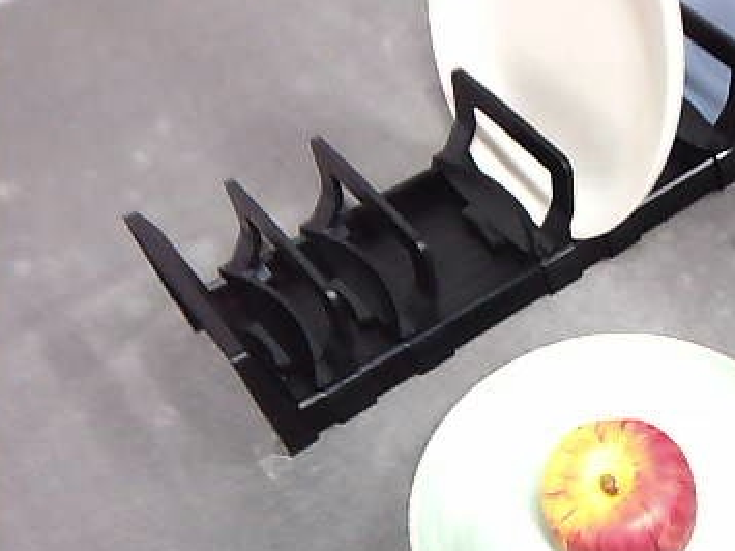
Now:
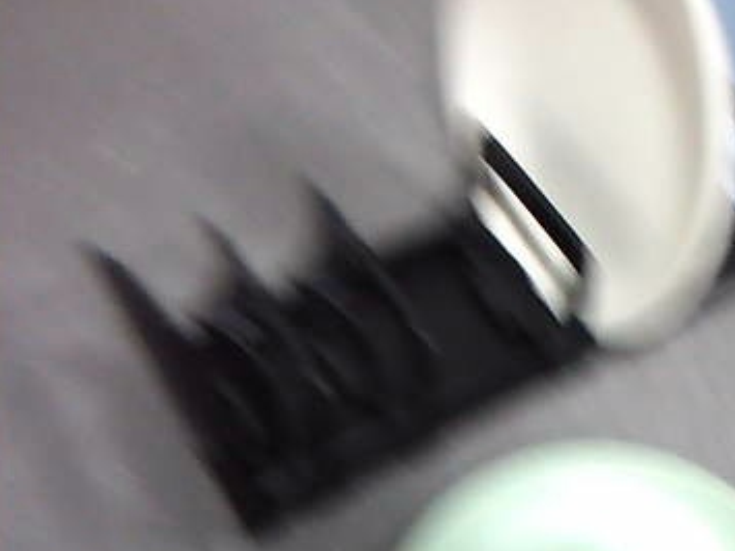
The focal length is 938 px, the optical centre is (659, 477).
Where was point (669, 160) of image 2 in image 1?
[619, 49]
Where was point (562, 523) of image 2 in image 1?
[566, 400]
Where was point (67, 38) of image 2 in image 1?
[72, 57]
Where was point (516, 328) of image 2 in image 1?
[505, 242]
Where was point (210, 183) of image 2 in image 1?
[215, 161]
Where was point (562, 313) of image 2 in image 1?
[544, 218]
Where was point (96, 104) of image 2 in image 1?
[105, 109]
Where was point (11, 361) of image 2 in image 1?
[57, 330]
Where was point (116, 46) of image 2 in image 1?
[117, 58]
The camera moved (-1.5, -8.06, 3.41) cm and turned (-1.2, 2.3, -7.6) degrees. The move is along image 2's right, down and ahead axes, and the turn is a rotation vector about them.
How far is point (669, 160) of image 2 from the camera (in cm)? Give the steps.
Same point in image 1: (619, 49)
Lens distortion: small
Without the rotation = (619, 49) rotated by (1.2, -2.3, 7.6) degrees = (640, 20)
Parallax in y = 20 - 160 = -140 px
Pixels from centre = 20 - 477 = -457 px
Depth = (focal length * move down - pixels from centre * move ahead) / parallax = (938 * (-8.06) - (-457) * 3.41) / (-140) = (-7560.28 - (-1558.37)) / (-140) = -6001.91 / (-140) = 42.9 cm
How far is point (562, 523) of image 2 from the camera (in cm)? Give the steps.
Same point in image 1: (566, 400)
Lens distortion: small
Without the rotation = (566, 400) rotated by (1.2, -2.3, 7.6) degrees = (540, 366)
Parallax in y = 366 - 523 = -157 px
Pixels from centre = 366 - 477 = -111 px
Depth = (focal length * move down - pixels from centre * move ahead) / parallax = (938 * (-8.06) - (-111) * 3.41) / (-157) = (-7560.28 - (-378.51)) / (-157) = -7181.77 / (-157) = 45.7 cm
